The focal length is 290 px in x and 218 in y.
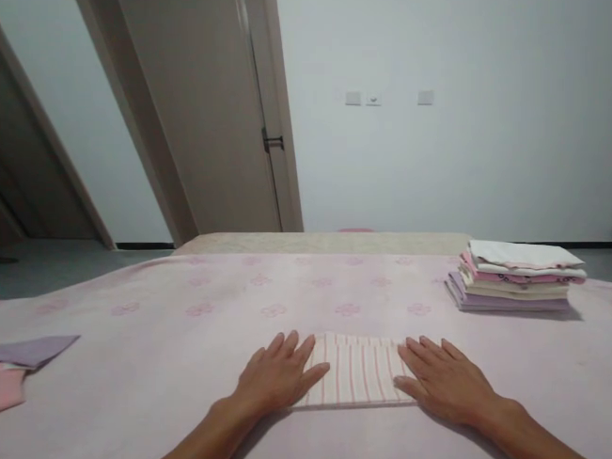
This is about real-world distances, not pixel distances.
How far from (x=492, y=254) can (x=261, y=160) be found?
6.188 feet

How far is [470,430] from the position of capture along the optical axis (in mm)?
258

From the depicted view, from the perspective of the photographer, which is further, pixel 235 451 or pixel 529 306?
pixel 529 306

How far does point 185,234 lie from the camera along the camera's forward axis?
235.2cm

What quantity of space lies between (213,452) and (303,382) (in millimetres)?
131

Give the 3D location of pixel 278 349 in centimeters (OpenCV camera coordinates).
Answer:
(-4.3, 25.1, 45.4)

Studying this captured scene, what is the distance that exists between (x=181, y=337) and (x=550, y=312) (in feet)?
2.311

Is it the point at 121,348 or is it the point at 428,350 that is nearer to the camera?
the point at 428,350

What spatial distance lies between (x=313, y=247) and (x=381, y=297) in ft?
1.300

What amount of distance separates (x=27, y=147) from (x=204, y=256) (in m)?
1.913

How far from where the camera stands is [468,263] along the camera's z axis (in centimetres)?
51.0

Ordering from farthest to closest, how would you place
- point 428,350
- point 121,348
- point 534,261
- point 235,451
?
point 121,348
point 534,261
point 428,350
point 235,451

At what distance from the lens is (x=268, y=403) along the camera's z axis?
32.9 centimetres

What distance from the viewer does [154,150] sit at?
2111mm

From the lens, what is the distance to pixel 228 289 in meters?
0.714

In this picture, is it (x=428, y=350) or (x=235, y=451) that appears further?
(x=428, y=350)

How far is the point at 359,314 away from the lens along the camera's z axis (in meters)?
0.551

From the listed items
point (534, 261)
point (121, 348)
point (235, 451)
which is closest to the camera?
point (235, 451)

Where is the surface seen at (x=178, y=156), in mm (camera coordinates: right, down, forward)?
(-792, -615, 2274)

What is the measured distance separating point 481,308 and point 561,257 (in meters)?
0.195

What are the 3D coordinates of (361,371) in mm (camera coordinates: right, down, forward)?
(78, 272, 388)

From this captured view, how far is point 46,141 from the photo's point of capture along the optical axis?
2145 mm

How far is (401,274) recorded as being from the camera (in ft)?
2.377
